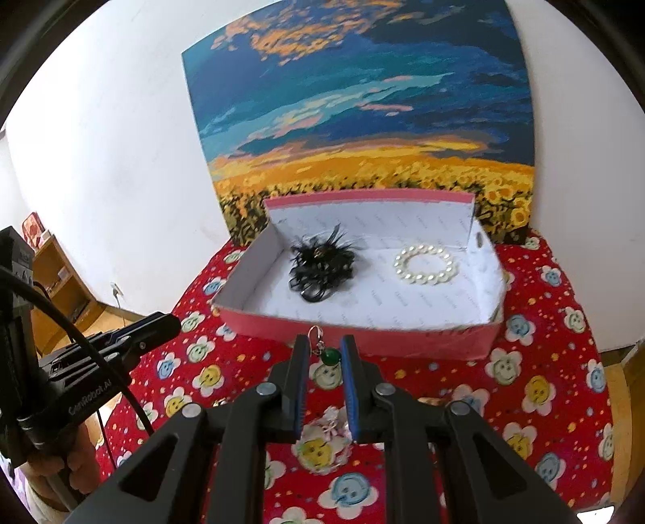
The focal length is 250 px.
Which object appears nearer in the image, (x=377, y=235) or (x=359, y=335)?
(x=359, y=335)

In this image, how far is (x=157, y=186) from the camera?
47.5 cm

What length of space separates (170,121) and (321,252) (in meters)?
0.430

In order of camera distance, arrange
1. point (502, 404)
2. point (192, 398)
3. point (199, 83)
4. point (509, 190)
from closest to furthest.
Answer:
point (502, 404), point (192, 398), point (509, 190), point (199, 83)

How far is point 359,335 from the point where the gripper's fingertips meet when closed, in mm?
66

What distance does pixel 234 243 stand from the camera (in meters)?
0.435

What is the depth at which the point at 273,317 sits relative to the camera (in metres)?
0.211

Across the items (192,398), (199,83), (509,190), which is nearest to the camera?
(192,398)

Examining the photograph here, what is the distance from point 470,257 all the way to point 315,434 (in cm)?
26.2

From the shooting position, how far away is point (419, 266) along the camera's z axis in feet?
0.931

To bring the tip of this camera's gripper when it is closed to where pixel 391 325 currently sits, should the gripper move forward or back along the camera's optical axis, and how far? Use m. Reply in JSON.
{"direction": "forward", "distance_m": 0.103}

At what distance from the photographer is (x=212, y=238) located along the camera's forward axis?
525 mm

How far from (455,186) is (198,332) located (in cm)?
38.0

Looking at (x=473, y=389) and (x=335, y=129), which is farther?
(x=335, y=129)

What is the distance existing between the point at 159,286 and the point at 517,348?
0.992 m

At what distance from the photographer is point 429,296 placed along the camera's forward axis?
246 mm

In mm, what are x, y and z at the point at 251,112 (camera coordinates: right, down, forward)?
(-101, -237, 281)

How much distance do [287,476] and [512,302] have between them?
275 millimetres

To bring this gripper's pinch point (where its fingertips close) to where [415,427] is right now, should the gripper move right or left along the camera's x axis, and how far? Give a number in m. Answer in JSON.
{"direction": "right", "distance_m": 0.024}

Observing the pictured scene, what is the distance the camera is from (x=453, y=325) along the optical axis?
0.214m

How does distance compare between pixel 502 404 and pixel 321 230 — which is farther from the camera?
pixel 321 230

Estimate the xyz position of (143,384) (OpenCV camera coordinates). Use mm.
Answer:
(-230, 135, 234)

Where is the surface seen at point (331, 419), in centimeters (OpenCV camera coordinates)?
(0.6, 11.2, 17.6)

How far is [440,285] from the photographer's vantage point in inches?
9.99

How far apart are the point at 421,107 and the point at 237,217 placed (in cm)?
33.2

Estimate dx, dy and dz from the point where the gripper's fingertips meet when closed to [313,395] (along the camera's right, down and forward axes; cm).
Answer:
(-1.0, 6.4, 6.9)

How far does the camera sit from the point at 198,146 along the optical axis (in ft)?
1.247
